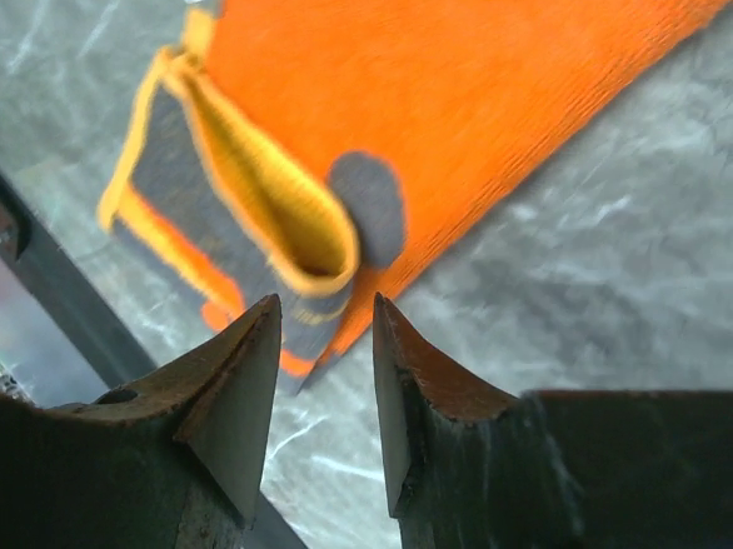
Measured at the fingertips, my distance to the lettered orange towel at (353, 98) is 6.4 cm.
